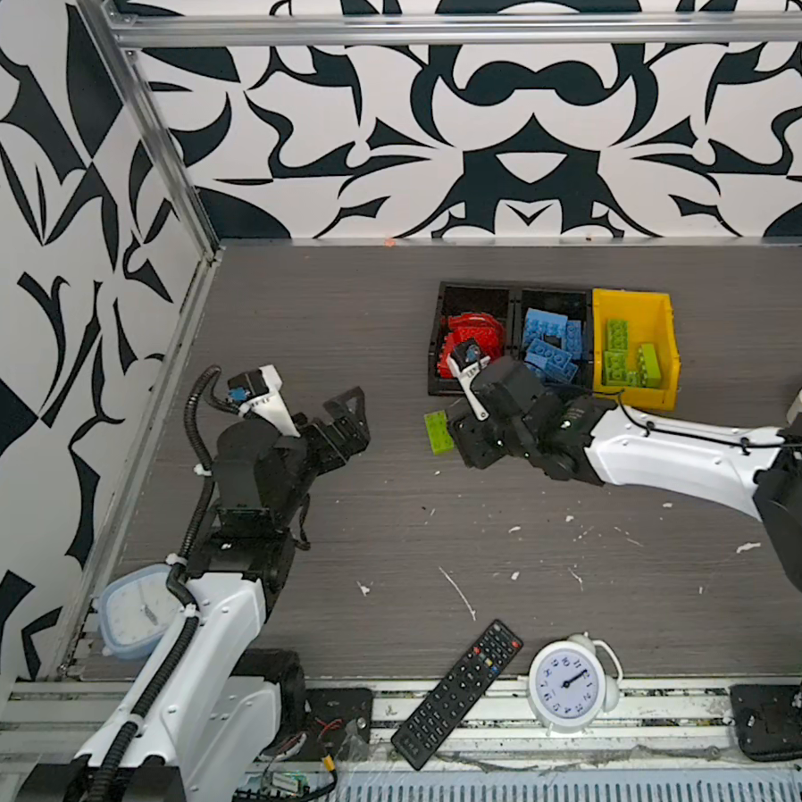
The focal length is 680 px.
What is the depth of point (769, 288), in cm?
123.3
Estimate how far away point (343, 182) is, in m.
1.182
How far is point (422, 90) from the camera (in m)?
1.054
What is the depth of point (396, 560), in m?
0.884
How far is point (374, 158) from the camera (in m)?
1.143
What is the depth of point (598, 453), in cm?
63.0
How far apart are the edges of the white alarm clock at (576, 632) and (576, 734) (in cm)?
10.0
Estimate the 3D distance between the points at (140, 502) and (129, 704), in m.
0.554
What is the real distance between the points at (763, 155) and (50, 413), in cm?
113.5
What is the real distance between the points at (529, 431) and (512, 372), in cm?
6.3
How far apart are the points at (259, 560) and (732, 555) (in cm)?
59.7
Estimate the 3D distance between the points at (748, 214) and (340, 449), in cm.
87.7
